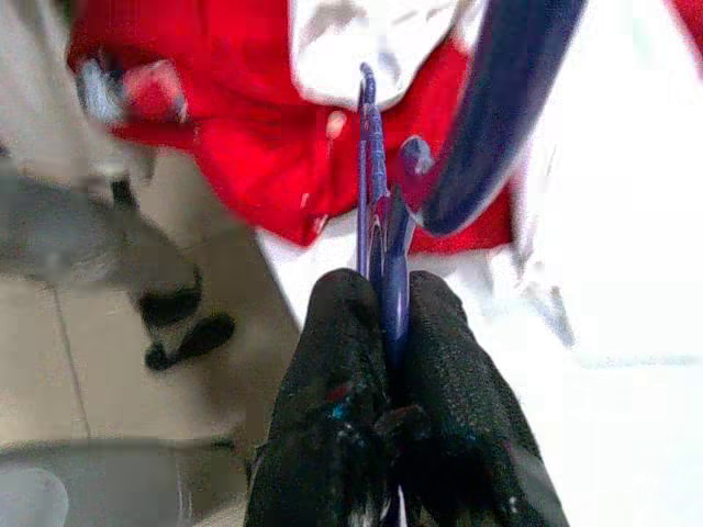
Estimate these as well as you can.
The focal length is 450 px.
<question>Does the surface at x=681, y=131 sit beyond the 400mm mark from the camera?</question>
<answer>No</answer>
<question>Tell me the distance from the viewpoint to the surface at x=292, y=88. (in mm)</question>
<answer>264mm</answer>
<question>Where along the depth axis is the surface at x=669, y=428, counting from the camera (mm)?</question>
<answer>245mm</answer>
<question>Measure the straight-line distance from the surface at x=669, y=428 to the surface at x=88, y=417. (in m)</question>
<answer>0.981m</answer>
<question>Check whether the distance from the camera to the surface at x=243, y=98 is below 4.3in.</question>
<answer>No</answer>
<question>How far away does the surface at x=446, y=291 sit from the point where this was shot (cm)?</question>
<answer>8.4cm</answer>
